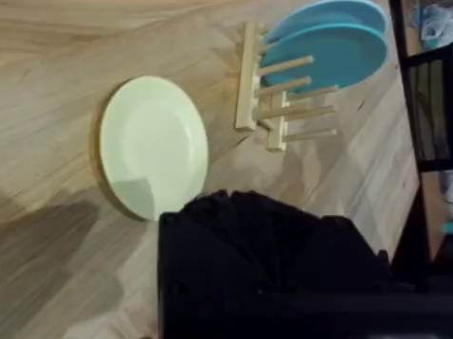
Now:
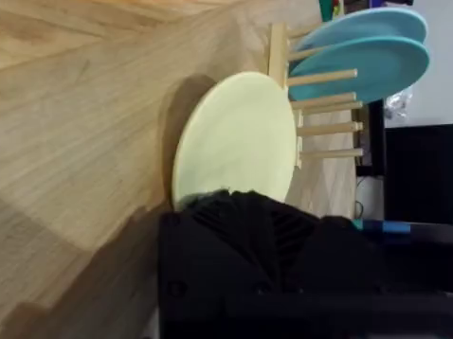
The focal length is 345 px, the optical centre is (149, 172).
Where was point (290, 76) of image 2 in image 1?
[261, 66]
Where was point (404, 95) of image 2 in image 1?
out of view
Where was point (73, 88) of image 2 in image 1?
[16, 86]
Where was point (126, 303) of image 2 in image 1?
[64, 231]
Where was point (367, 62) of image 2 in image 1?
[326, 49]
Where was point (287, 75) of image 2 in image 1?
[258, 66]
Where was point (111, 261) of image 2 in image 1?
[49, 200]
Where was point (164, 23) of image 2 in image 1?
[102, 37]
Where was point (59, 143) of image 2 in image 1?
[4, 120]
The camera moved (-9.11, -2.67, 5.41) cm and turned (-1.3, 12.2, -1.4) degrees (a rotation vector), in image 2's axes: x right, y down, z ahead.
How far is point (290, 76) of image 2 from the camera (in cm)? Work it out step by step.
Match in image 1: (261, 66)
Lens distortion: small
Corrected for the turn = (261, 66) rotated by (1.3, -12.2, 1.4) degrees = (187, 64)
Disparity in x = 187 - 290 = -103 px
Pixels from centre = 187 - 149 = 38 px
Depth = (focal length × move right - pixels from centre × move ahead) / disparity = (345 × (-9.11) - 38 × 5.41) / (-103) = (-3142.95 - 205.58) / (-103) = -3348.53 / (-103) = 32.5 cm
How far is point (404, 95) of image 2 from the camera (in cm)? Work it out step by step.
Match in image 1: out of view, so can't triangulate
Depth by eye ≈ 202.5 cm
